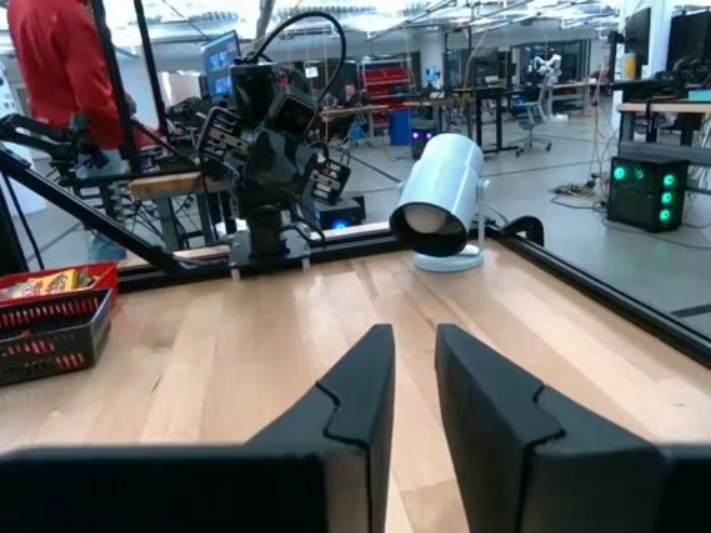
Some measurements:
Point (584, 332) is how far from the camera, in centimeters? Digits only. 48.1
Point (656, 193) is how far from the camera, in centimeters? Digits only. 317.3
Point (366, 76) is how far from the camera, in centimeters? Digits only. 507.4
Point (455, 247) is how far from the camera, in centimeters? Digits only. 66.1
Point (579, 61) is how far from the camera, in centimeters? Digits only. 502.7
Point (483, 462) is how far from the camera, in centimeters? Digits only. 7.4
